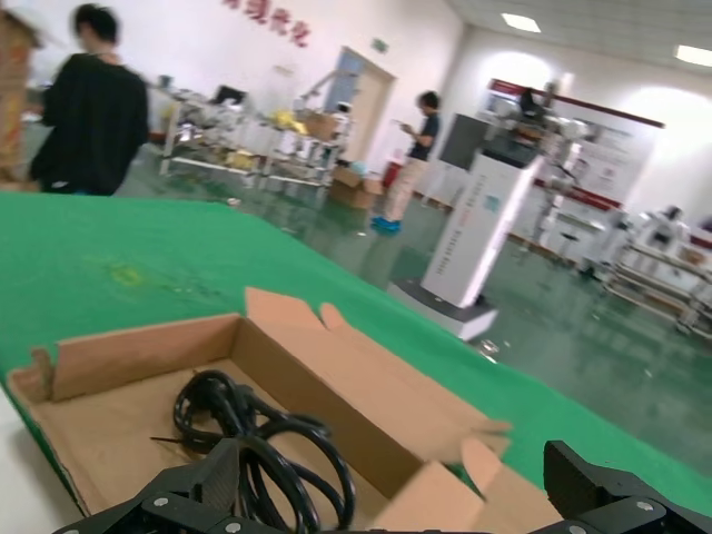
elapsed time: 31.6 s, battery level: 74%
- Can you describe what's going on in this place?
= This looks like a robotics lab or workshop with a shiny green floor, white walls and carts of equipment. Two people are standing in the background near a tall white machine. In front, an open cardboard box with a black cable in it sits on a green-covered table.
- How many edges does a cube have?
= A cube has 12 edges.
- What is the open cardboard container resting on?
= A green-covered table
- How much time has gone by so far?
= The elapsed time is 31.6 seconds.
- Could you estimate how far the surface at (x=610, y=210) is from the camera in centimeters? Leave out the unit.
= 584
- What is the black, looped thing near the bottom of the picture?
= It looks like a coiled black cable.
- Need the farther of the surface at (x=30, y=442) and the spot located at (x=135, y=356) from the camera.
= spot located at (x=135, y=356)
